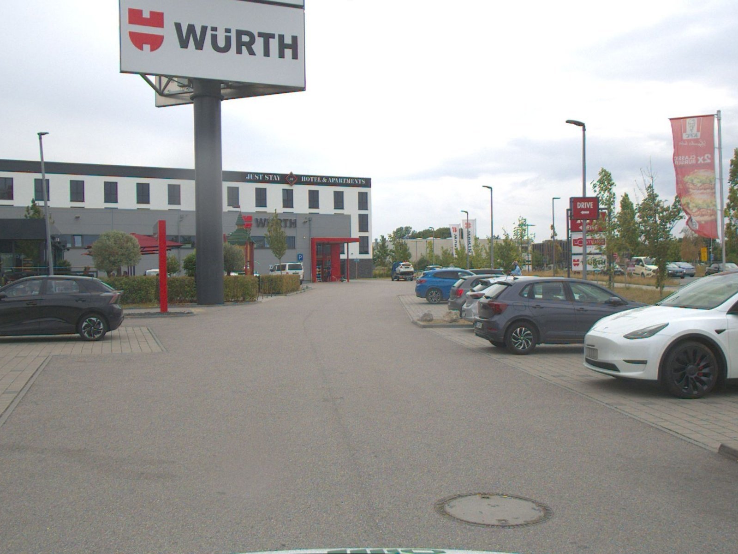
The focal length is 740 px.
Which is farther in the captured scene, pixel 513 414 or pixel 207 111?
pixel 207 111

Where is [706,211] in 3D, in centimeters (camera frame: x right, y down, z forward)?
(1119, -207, 2505)

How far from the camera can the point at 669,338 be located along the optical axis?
9458 millimetres

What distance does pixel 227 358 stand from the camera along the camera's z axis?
1387 centimetres

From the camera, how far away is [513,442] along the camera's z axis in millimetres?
6940

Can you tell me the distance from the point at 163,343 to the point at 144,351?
1647mm

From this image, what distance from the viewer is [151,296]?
106 ft

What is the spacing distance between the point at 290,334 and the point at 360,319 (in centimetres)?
583

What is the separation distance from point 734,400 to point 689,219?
54.7 ft

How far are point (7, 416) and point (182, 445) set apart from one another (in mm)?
2693

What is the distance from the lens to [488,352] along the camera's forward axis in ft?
49.2

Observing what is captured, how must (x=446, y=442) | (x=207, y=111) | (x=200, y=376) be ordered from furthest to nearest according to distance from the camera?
(x=207, y=111), (x=200, y=376), (x=446, y=442)

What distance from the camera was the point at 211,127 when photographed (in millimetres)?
32907

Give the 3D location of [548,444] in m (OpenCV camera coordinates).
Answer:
(1.63, 1.45, 6.84)

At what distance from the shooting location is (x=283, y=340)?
1750 centimetres

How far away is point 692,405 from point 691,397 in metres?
0.72

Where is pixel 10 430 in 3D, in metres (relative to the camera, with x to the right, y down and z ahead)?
(-3.60, 1.47, 7.39)

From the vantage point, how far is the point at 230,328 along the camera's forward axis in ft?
69.0

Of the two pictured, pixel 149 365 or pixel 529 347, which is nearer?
pixel 149 365

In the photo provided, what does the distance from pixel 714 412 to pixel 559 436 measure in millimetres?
2420

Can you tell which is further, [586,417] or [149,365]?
[149,365]

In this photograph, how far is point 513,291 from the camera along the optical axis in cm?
1484

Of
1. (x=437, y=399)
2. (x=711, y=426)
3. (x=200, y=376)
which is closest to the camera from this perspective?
(x=711, y=426)
